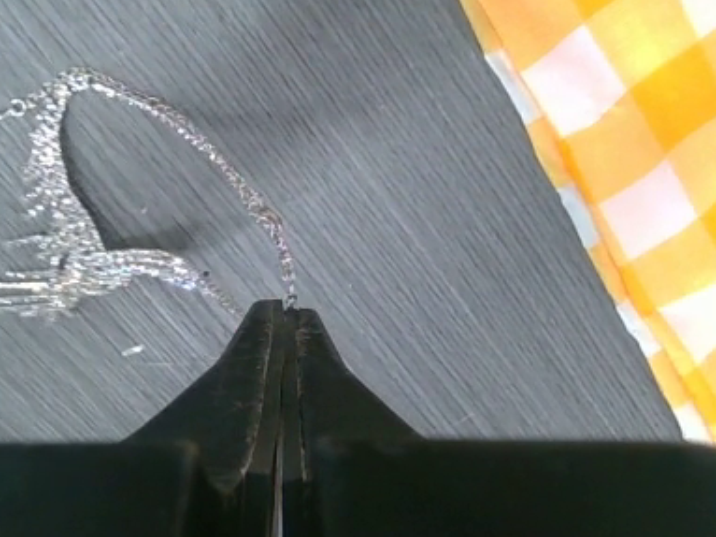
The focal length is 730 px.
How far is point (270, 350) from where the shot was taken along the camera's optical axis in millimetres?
111

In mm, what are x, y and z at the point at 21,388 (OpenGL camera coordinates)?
(-123, -44, -260)

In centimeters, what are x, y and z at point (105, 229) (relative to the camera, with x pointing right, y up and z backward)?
(-8.4, 1.3, -23.7)

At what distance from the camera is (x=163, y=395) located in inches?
10.52

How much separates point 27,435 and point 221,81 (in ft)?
0.507

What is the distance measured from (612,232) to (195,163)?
0.137 meters

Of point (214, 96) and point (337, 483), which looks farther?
point (214, 96)

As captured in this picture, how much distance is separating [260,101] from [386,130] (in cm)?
4.1

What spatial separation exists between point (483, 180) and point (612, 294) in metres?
0.063

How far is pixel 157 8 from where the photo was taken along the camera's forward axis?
0.209 meters

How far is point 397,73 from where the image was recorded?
224 mm

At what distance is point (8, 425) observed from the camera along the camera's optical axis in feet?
0.876

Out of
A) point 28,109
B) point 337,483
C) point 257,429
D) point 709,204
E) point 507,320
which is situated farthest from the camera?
point 507,320

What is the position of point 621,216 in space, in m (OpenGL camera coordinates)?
(0.084, 0.017, -0.241)

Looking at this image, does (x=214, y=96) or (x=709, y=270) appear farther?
(x=709, y=270)

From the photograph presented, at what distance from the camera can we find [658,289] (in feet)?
0.838

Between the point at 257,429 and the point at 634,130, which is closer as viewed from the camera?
the point at 257,429

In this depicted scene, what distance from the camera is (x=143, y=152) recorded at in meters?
0.227

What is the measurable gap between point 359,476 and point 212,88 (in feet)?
0.665

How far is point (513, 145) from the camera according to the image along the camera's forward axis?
0.238m

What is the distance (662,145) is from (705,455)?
0.717ft

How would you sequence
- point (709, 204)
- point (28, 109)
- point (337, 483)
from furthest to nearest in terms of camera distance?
1. point (709, 204)
2. point (28, 109)
3. point (337, 483)

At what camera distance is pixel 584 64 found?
0.221 metres
